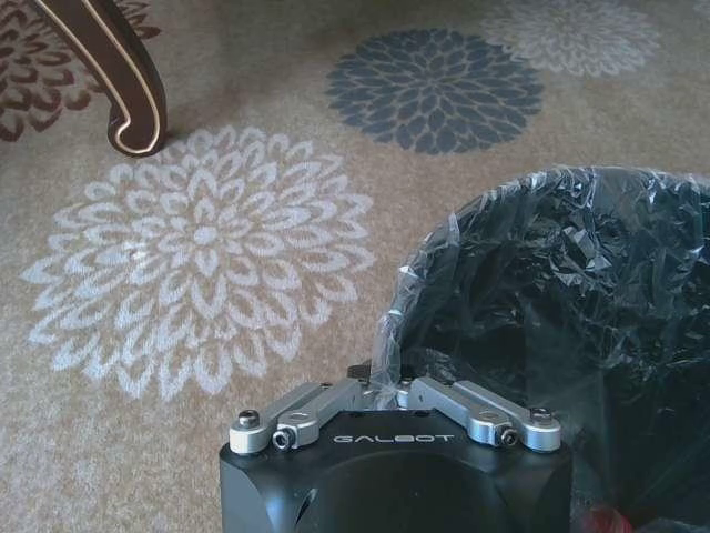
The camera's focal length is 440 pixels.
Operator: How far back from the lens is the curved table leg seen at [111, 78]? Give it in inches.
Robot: Its depth is about 22.5 inches.
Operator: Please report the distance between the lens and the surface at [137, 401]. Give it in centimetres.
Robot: About 45.7 centimetres from the camera.
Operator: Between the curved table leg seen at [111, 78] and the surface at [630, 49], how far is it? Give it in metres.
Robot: roughly 0.886 metres
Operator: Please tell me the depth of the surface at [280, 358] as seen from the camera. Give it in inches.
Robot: Estimated at 18.9 inches.
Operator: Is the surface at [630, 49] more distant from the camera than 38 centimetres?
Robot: Yep.
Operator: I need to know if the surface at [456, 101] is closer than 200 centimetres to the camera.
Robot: Yep.
